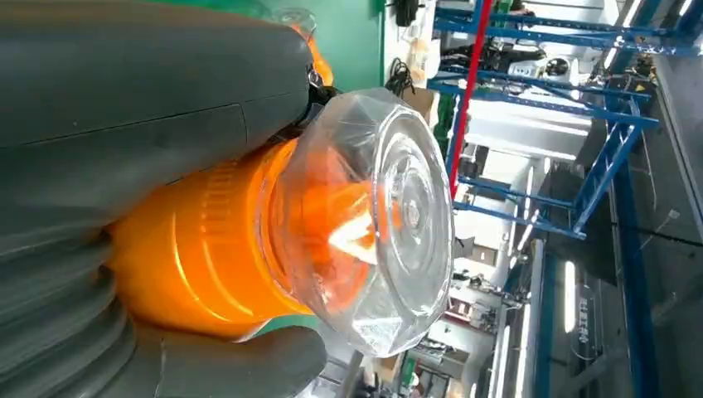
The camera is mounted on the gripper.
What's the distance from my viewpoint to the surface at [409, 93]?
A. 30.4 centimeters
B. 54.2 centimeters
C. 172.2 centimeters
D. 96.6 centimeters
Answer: D
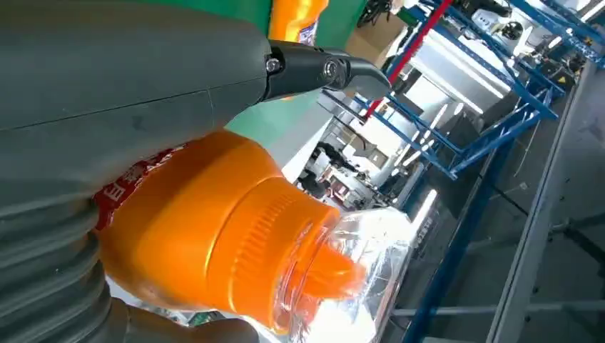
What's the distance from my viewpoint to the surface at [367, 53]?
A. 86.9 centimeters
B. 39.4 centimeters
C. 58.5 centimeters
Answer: A
